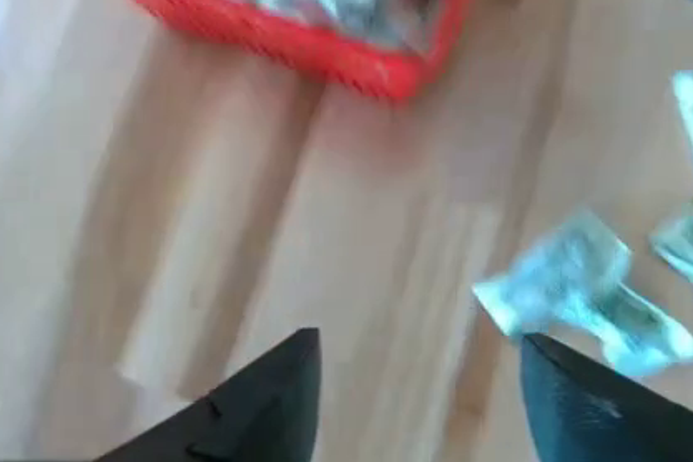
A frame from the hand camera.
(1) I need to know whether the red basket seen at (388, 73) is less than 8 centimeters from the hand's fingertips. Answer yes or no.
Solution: No.
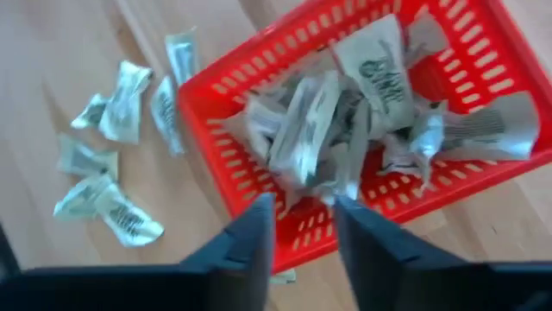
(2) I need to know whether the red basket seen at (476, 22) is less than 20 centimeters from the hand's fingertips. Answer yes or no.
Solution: Yes.
